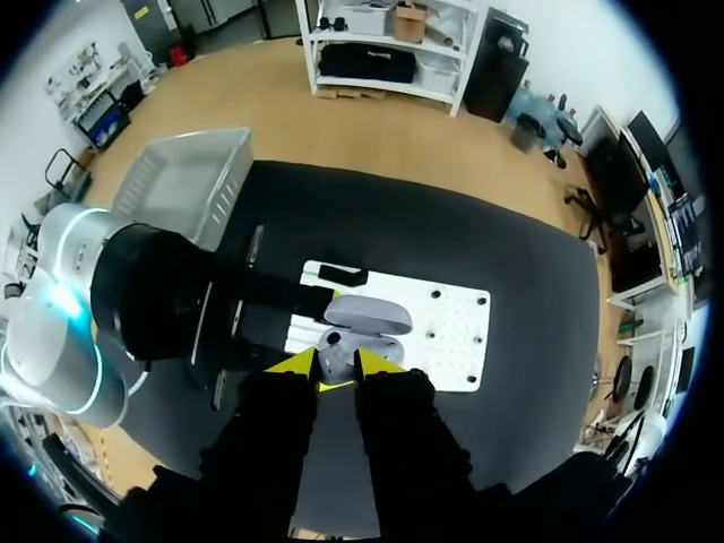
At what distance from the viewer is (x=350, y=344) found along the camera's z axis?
0.130 metres

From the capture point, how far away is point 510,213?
1.271 feet

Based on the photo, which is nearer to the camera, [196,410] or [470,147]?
[196,410]

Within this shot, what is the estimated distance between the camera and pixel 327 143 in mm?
1413

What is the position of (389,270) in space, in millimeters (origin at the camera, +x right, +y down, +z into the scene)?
(65, 10, 359)

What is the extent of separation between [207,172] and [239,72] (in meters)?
2.577

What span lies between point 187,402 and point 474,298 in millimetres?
504

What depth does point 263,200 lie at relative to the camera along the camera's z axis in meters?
0.404

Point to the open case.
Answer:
(360, 318)

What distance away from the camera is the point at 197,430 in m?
0.272

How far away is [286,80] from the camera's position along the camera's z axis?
5.594ft

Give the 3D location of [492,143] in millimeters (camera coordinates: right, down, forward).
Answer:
(1127, -936, 1423)

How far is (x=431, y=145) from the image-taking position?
55.07 inches

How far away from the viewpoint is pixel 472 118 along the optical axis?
1.512 m

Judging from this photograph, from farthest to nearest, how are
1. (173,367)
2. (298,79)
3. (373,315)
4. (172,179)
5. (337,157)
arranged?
(298,79), (337,157), (172,179), (173,367), (373,315)

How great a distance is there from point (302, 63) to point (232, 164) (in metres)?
2.427

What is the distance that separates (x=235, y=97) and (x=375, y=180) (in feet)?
7.129

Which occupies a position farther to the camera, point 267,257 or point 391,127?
point 391,127
